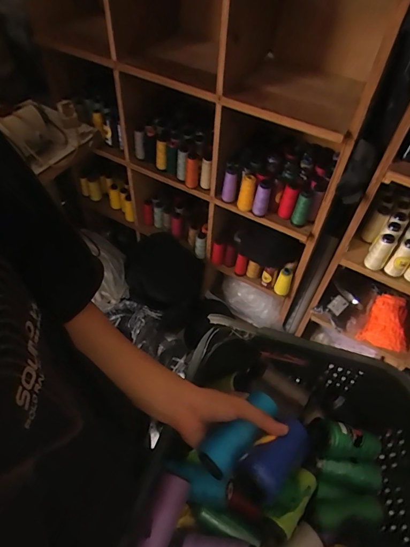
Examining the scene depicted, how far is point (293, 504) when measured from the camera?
0.521 m

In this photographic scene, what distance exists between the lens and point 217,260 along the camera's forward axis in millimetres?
1341

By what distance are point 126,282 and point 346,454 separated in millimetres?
1000

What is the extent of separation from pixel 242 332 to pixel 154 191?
35.42 inches

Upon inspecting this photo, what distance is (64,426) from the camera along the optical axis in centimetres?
28.8

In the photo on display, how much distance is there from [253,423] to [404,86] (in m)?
0.702

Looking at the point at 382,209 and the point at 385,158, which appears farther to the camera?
the point at 382,209

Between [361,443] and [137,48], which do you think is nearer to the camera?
[361,443]

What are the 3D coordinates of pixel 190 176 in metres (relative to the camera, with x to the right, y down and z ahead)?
(-0.046, -0.305, 1.129)

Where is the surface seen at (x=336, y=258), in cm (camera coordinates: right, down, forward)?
(38.8, -4.5, 105.7)

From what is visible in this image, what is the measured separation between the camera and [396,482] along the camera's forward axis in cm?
58.3

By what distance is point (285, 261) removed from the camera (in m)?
1.194

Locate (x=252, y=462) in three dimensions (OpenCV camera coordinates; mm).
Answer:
(52, 206, 391)

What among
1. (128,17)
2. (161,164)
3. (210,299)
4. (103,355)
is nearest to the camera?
(103,355)

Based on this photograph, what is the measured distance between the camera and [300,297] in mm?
1355

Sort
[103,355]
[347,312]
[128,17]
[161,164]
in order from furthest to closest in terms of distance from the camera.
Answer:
[347,312] > [161,164] > [128,17] > [103,355]

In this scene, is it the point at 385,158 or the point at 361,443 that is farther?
the point at 385,158

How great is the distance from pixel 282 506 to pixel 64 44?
135.4 cm

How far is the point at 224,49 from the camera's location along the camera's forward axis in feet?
2.546

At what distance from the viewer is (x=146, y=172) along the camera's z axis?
1.218m

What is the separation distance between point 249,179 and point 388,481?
777 millimetres

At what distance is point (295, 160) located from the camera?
111.5cm

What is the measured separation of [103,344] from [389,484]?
0.527 meters
